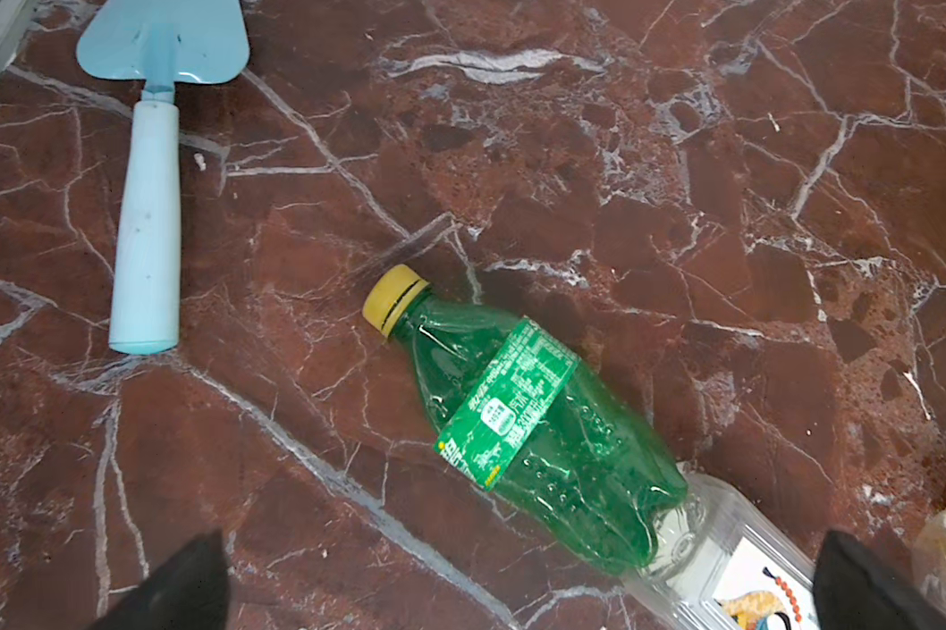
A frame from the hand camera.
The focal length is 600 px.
If one person said the green bottle at (x=551, y=444) is left of the blue trowel and another said the blue trowel is left of the green bottle at (x=551, y=444), which claim would be right, the first claim or the second claim? -> the second claim
Which side of the blue trowel, right or left from the camera's view, can a gripper come in from sideways with no risk of bumping the green bottle at (x=551, y=444)? -> left
